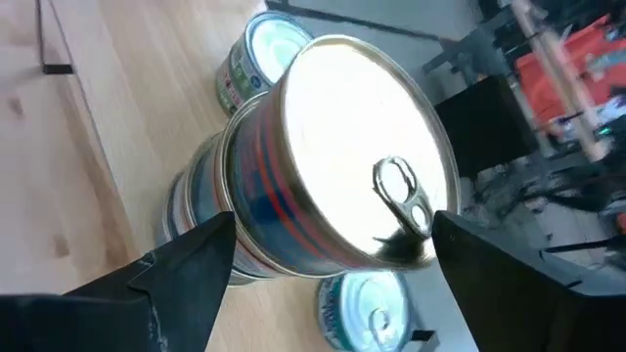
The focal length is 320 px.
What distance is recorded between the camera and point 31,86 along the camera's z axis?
321 mm

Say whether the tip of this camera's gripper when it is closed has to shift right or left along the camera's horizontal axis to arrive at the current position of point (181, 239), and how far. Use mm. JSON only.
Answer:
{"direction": "left", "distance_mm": 44}

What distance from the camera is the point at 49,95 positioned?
1.076 ft

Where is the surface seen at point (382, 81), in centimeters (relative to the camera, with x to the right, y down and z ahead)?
(2.8, -3.7, 12.7)

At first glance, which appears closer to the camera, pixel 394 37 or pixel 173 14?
pixel 173 14

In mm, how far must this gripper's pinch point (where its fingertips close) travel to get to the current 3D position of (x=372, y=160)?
26

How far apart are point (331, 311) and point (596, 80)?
3334 mm

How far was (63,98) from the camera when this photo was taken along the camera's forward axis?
1.097 ft

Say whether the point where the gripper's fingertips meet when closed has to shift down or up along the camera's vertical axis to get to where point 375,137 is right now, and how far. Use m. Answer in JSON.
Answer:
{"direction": "up", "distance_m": 0.032}

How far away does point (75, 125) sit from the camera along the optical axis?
1.092ft

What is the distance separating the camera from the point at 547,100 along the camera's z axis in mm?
2473

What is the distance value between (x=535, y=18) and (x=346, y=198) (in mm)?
3076

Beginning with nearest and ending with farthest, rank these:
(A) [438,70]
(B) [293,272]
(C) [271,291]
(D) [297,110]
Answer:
(D) [297,110] → (B) [293,272] → (C) [271,291] → (A) [438,70]

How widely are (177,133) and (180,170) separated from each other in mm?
30

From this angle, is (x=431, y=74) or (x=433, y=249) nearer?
(x=433, y=249)

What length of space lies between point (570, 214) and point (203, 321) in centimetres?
384.1

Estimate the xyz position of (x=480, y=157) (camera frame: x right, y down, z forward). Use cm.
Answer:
(124.1, -12.8, 232.6)

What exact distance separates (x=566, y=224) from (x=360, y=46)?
384.2 cm

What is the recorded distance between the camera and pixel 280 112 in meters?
0.095

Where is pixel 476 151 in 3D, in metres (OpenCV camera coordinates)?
(1.220, -0.179, 2.341)

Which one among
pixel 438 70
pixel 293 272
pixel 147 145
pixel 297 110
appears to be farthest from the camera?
pixel 438 70

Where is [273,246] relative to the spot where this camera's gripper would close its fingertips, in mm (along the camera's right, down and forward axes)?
(-24, 8, 8)

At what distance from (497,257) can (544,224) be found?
3.606 metres

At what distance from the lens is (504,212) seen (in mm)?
2657

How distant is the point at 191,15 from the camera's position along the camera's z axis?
0.288 meters

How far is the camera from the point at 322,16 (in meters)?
2.203

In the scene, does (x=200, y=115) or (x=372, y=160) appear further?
(x=200, y=115)
